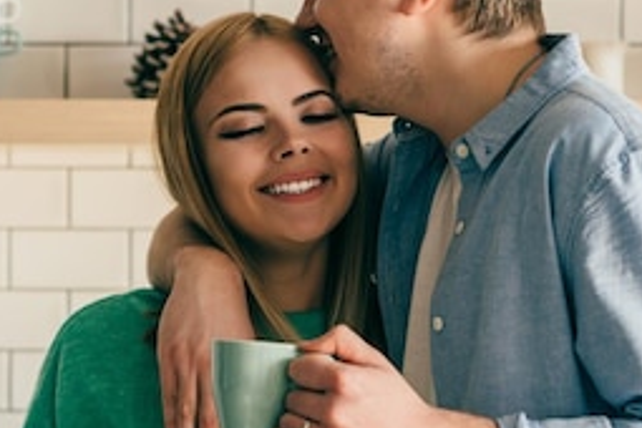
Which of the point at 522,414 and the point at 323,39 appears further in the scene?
the point at 323,39

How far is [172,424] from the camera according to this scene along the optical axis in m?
1.92

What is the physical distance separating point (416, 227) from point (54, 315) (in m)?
1.26

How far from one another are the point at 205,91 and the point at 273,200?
14 cm

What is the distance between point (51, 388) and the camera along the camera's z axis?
205cm

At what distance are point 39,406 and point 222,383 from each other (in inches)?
19.0

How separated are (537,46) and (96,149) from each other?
133 centimetres

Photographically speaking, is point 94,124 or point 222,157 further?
point 94,124

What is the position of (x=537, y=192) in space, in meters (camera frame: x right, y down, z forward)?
(0.20, -0.02, 1.79)

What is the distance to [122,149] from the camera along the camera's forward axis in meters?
3.16

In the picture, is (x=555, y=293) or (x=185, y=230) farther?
(x=185, y=230)

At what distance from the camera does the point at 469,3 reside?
1924mm

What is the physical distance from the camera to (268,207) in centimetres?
202

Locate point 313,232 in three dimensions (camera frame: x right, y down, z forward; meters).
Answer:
(-0.01, 0.02, 2.02)

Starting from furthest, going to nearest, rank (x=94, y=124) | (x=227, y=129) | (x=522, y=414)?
(x=94, y=124) > (x=227, y=129) > (x=522, y=414)

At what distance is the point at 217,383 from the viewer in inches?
64.5

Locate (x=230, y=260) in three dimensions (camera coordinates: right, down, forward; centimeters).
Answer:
(-9, 5, 204)

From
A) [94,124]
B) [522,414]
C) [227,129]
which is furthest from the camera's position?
[94,124]

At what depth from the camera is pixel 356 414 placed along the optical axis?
1.59m

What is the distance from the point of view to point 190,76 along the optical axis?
2.06m

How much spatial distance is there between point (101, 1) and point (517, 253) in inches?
60.0

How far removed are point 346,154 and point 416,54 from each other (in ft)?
0.50

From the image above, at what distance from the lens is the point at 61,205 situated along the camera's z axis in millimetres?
3158
